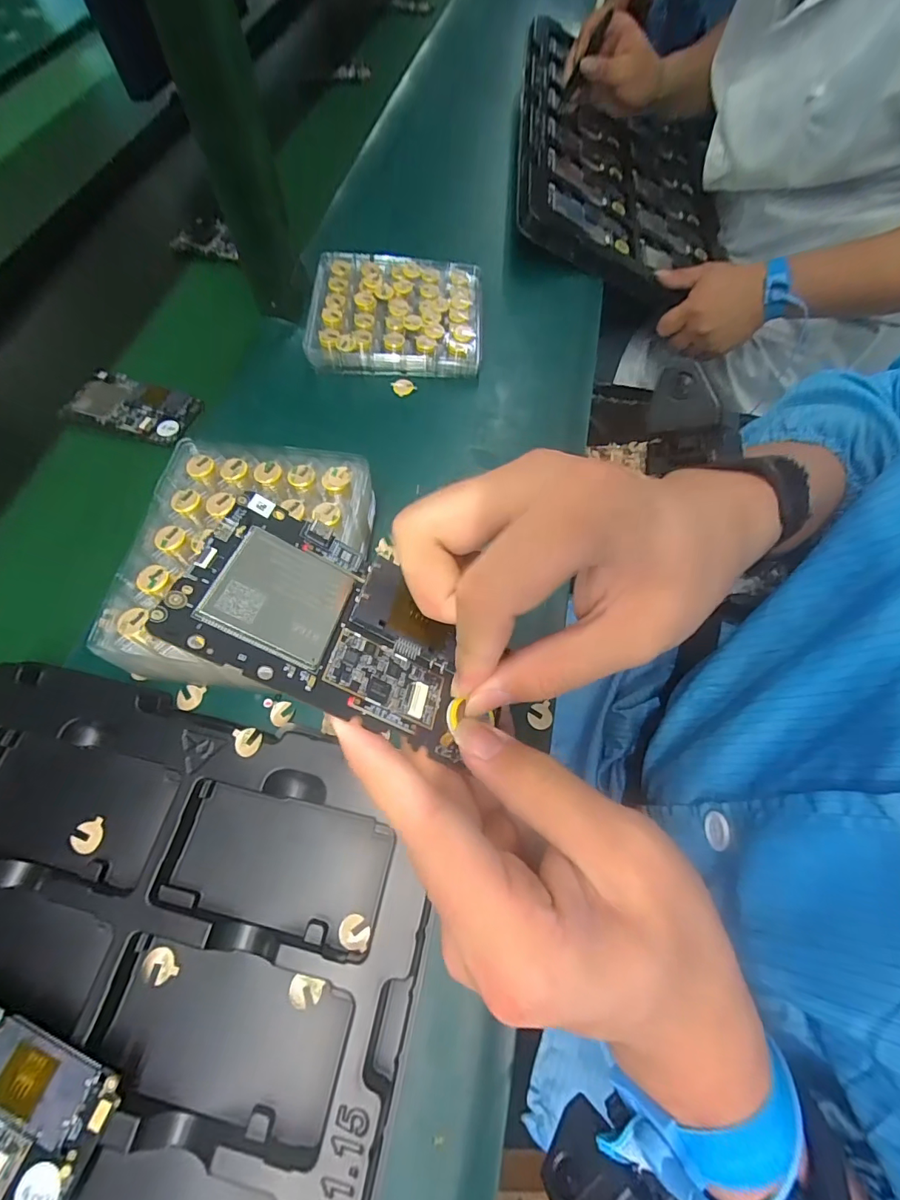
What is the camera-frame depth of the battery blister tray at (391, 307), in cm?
49.9
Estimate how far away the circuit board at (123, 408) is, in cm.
47.1
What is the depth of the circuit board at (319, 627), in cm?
17.4
